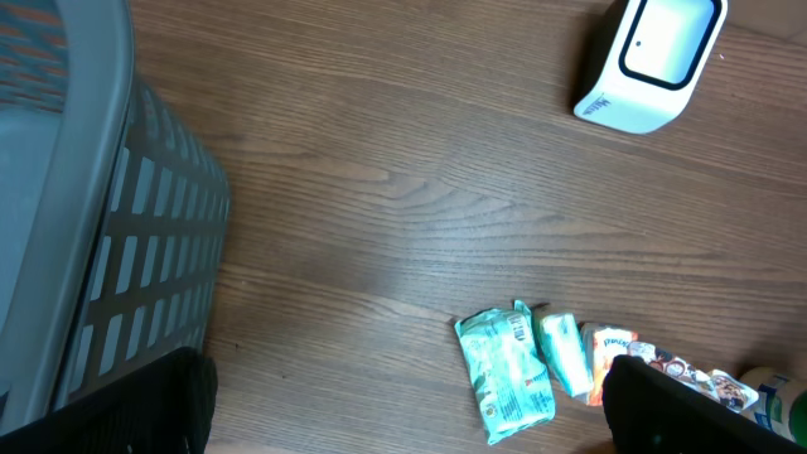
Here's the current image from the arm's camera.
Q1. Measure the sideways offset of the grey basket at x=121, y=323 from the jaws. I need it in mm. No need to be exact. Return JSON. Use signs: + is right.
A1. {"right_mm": -129}

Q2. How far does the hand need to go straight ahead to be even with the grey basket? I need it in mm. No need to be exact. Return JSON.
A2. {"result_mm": 76}

